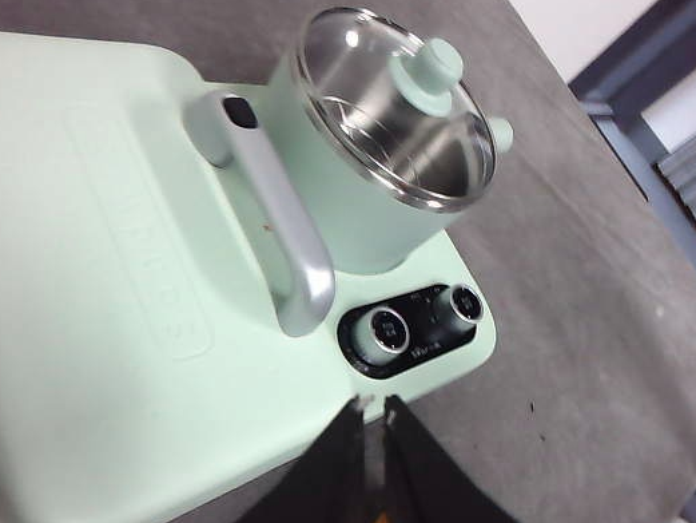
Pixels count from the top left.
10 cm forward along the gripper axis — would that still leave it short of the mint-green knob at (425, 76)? yes
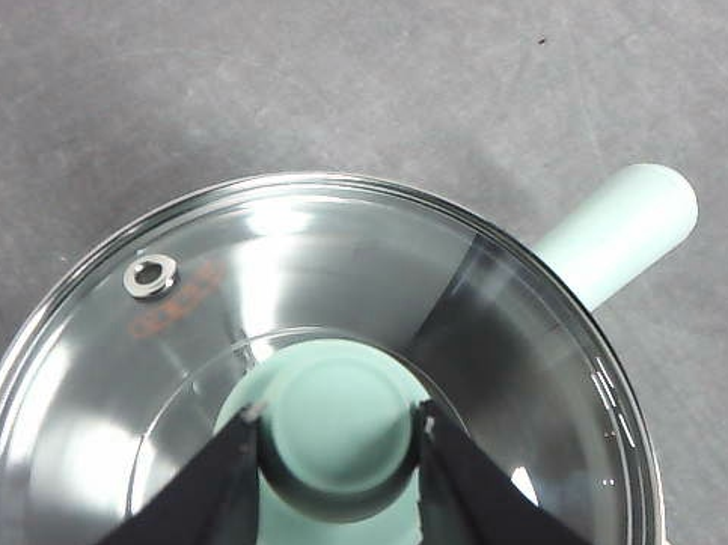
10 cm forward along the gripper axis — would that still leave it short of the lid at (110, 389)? no
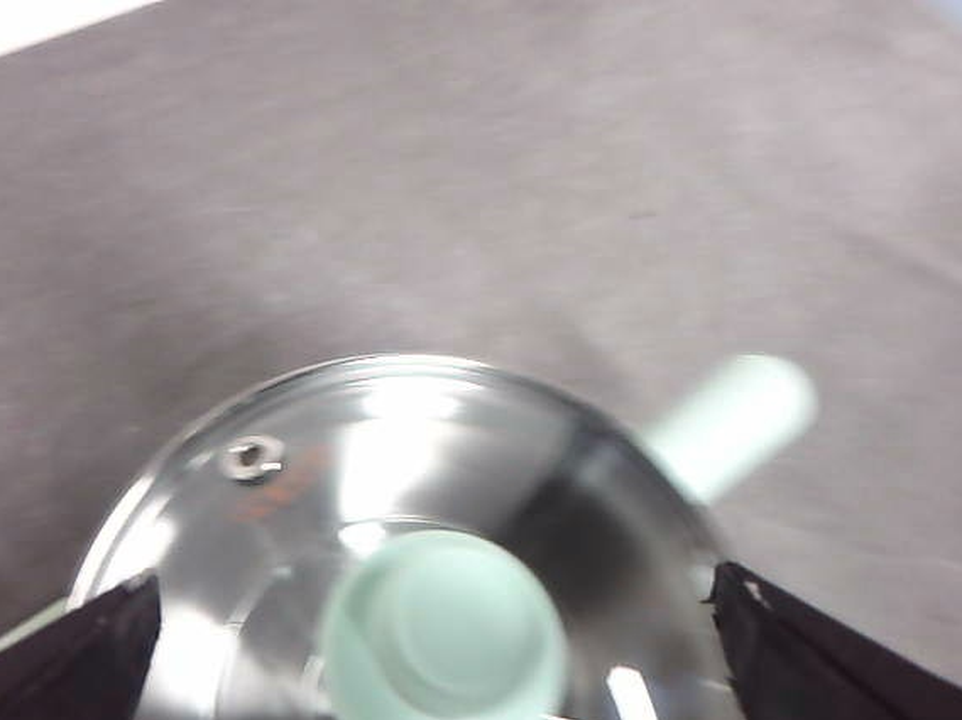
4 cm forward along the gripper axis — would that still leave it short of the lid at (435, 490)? yes
